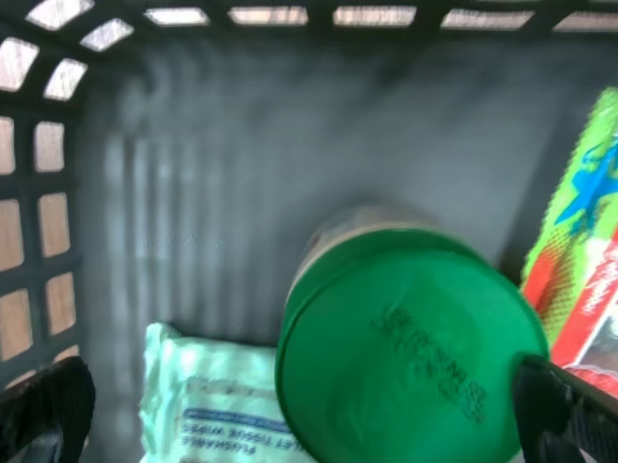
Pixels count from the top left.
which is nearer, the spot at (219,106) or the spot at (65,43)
spot at (65,43)
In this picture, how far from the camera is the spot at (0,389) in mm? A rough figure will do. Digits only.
155
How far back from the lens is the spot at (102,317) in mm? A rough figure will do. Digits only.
199
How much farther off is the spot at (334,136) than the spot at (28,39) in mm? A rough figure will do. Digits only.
36
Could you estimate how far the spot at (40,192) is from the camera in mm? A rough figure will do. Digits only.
164
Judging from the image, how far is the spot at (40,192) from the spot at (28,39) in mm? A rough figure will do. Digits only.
57
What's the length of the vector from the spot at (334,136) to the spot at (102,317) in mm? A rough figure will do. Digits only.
138
